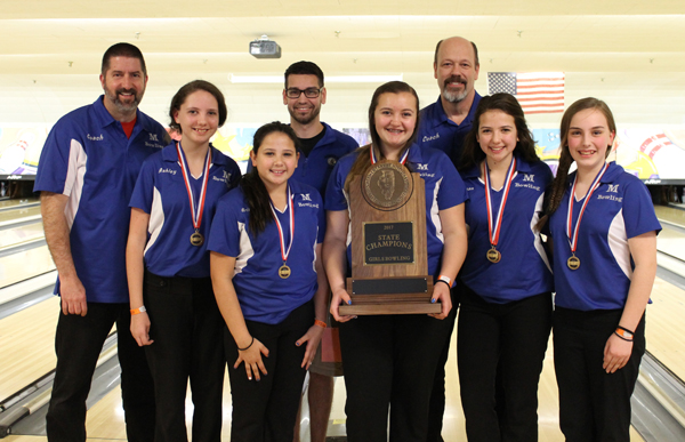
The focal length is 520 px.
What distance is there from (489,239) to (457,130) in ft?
1.99

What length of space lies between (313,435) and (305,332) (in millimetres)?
634

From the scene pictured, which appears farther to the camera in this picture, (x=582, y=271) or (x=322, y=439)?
(x=322, y=439)

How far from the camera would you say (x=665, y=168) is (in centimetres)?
984

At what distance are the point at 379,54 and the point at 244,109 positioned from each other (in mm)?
4084

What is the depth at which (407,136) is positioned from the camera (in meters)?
1.77

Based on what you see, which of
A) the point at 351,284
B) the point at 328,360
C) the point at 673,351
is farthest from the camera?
the point at 673,351

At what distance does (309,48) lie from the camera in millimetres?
6680

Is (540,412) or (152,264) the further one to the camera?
(540,412)

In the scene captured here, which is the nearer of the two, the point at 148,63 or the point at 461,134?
the point at 461,134

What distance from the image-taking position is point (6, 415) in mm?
2568

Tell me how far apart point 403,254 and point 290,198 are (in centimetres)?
45

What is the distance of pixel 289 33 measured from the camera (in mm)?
6000

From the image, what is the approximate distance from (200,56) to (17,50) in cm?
227

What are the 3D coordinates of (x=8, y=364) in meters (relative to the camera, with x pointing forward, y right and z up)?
(3.18, -2.03, -0.87)

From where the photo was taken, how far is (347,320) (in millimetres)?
1725

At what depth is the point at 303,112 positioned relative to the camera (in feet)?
7.33

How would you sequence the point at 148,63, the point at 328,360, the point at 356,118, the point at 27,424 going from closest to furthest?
1. the point at 328,360
2. the point at 27,424
3. the point at 148,63
4. the point at 356,118

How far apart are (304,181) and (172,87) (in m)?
8.23

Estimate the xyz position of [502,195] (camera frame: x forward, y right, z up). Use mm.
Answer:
(1809, 554, 87)

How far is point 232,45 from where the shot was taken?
6.52 metres

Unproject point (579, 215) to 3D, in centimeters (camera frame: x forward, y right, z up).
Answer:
(172, 78, 2)

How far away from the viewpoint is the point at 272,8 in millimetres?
4797
